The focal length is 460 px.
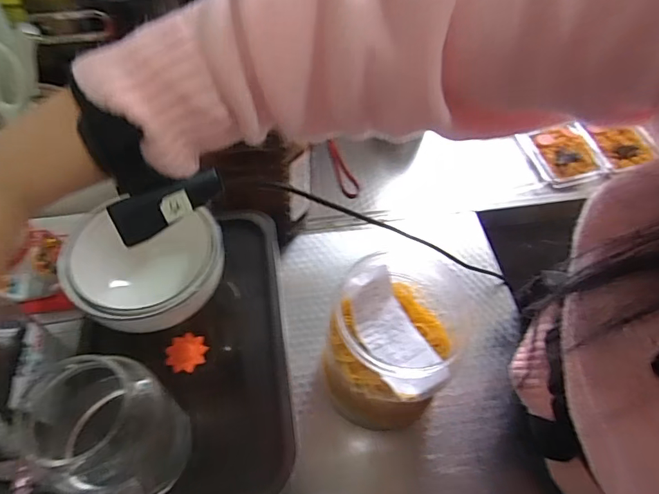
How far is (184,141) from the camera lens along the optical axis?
0.259 m

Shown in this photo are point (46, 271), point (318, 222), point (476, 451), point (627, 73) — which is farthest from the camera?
point (318, 222)

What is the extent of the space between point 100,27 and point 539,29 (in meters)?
0.451

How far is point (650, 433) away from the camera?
0.237 m

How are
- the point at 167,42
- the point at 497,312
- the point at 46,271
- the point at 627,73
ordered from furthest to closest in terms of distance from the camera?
the point at 497,312 → the point at 46,271 → the point at 167,42 → the point at 627,73

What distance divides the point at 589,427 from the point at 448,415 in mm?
223

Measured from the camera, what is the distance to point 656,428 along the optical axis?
23.5cm

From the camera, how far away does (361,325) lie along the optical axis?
0.454 meters

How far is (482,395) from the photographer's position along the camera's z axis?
1.688 ft

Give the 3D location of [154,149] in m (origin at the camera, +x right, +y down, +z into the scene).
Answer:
(-0.094, -0.053, 0.249)

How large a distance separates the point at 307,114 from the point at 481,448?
39.8 cm

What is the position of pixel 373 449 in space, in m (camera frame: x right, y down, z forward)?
(0.055, 0.253, 0.575)

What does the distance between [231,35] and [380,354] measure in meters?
0.309

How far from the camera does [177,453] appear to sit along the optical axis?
0.341 metres

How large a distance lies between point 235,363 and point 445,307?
0.275 metres

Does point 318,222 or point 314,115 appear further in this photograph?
point 318,222

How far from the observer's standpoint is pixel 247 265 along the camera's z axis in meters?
0.473

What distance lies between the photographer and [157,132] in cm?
24.4

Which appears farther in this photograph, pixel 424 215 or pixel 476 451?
pixel 424 215

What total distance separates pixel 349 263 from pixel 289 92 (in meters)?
0.380

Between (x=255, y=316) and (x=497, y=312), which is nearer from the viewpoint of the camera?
(x=255, y=316)

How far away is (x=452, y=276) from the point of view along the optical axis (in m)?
0.605

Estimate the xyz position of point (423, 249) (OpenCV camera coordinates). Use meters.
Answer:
(0.126, 0.004, 0.620)
